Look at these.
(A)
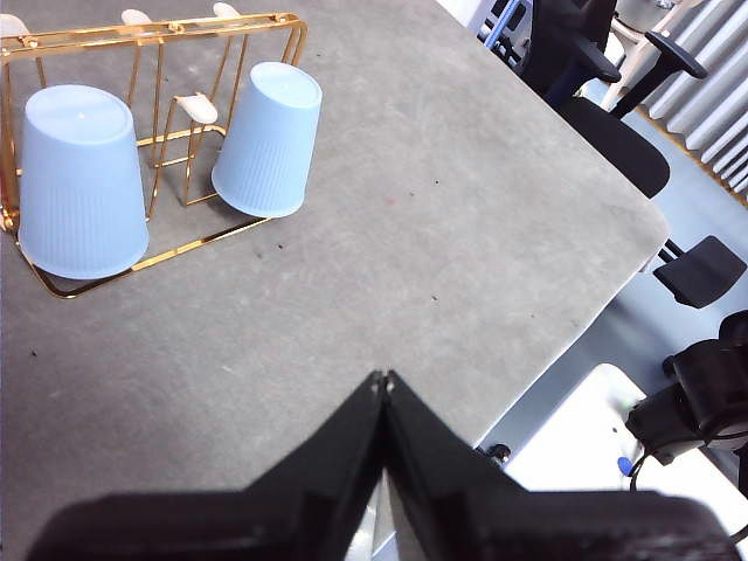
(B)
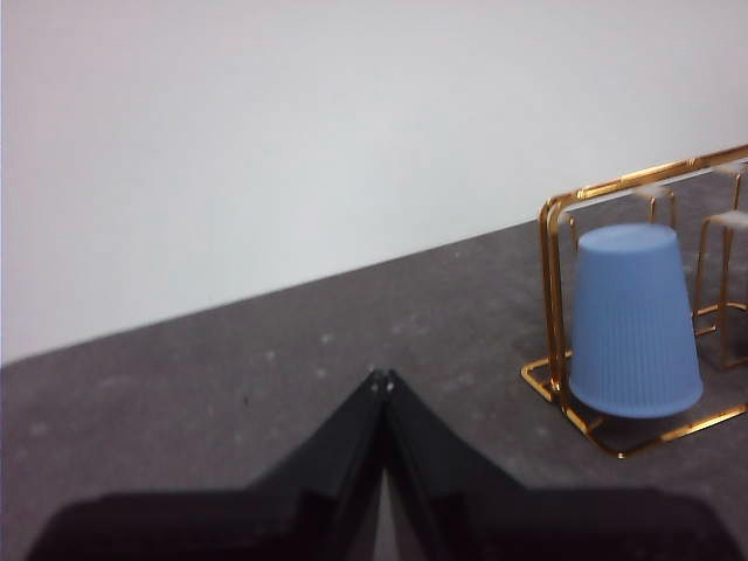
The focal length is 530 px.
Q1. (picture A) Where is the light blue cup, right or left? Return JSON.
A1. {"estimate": "left"}

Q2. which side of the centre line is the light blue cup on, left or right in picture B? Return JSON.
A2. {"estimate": "right"}

